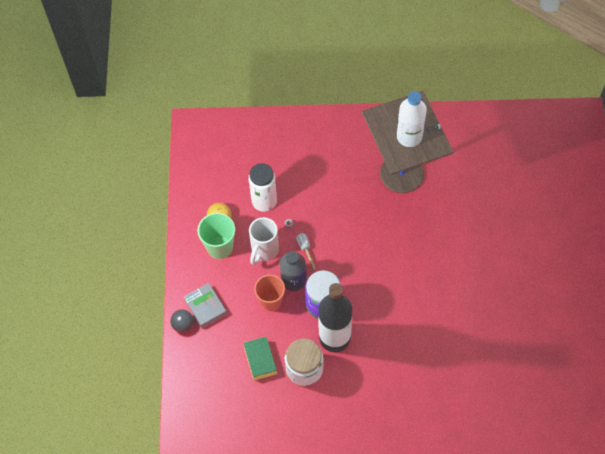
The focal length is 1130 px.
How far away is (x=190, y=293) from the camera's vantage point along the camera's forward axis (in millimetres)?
2729

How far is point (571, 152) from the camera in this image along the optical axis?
291.0 centimetres

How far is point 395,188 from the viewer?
9.405 feet

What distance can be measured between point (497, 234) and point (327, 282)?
18.71 inches

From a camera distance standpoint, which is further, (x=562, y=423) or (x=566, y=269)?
(x=566, y=269)

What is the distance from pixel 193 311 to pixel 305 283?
28.1 centimetres

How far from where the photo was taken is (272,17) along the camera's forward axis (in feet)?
13.035

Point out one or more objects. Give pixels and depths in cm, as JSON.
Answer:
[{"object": "jar", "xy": [262, 187], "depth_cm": 273.5}, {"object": "bottle", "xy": [335, 320], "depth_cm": 251.0}]

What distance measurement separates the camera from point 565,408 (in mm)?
2617

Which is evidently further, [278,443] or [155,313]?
[155,313]

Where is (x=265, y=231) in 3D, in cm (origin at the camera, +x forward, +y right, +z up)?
(279.0, -9.3, -1.2)

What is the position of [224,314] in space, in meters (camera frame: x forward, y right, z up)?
(2.723, -0.187, -0.211)

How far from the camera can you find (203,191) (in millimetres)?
2883

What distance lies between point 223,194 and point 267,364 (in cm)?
48.1

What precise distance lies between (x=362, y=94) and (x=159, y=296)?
0.979 metres

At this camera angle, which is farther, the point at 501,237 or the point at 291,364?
the point at 501,237

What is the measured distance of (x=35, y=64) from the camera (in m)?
3.906

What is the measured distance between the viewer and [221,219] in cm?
275.5
